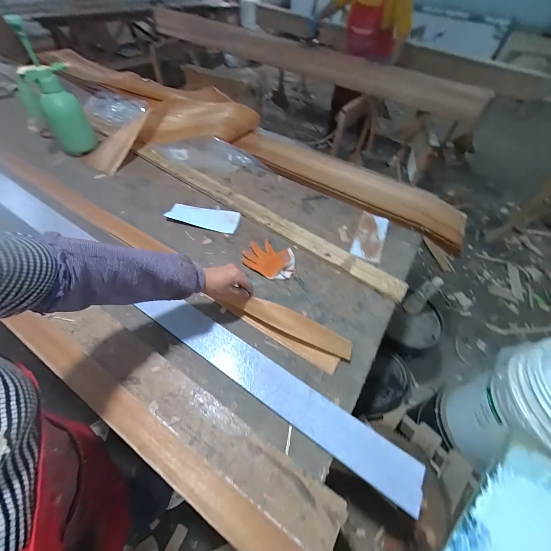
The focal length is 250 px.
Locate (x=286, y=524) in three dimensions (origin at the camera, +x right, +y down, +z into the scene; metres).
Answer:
(0.018, 0.388, 0.392)

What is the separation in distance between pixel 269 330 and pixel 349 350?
7.39 inches

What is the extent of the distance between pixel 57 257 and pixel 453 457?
1.037m

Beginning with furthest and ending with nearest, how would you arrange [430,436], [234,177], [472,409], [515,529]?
[234,177] → [472,409] → [430,436] → [515,529]

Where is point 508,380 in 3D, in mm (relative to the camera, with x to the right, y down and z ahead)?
(641, 290, 693)

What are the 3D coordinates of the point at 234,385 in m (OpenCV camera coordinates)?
(-0.085, 0.231, 0.526)

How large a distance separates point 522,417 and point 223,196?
3.559 ft

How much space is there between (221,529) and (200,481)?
6.8 centimetres

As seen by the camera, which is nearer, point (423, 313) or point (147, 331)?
point (147, 331)

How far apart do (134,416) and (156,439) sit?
58 mm

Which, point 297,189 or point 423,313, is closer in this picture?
point 297,189

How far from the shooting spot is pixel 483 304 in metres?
1.880

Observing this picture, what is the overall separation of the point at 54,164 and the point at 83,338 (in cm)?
93.5

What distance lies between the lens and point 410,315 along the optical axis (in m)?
1.187

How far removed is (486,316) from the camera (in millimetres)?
1801

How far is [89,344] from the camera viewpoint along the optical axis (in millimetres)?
539

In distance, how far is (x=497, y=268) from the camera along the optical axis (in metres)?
2.184

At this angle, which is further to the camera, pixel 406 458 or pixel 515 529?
pixel 515 529

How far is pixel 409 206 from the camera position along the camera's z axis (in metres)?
1.028

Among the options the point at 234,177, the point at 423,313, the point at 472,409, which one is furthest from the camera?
the point at 423,313

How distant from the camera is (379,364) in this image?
91.9 centimetres

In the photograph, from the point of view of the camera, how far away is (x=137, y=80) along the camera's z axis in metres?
1.465

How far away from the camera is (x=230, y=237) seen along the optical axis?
0.812 metres
